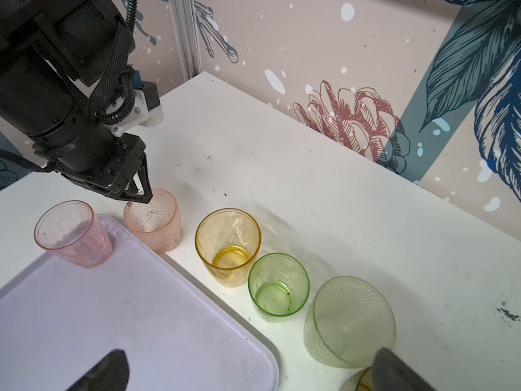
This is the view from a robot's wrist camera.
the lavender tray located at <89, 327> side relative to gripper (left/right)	left
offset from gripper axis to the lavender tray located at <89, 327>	left 217 millimetres and down 189 millimetres
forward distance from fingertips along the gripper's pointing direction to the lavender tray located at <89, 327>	180 millimetres
